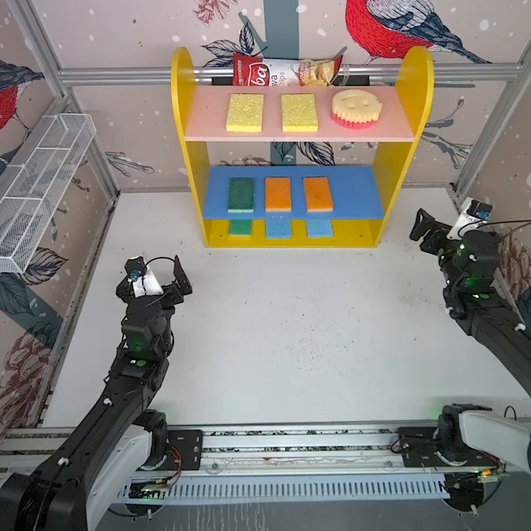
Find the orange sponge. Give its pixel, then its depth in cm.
(319, 196), 99.8 cm
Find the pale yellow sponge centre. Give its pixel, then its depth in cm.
(278, 189), 101.5 cm
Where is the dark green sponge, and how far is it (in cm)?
(240, 190), 100.5 cm
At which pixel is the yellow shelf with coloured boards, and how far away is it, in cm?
(272, 182), 102.5 cm
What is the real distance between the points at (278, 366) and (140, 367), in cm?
35.8
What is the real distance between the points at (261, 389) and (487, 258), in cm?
54.3
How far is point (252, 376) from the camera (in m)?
0.841
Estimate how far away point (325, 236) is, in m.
1.085
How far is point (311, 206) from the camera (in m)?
0.991
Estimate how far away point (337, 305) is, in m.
0.955
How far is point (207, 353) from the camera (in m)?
0.892
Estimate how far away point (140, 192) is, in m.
1.259
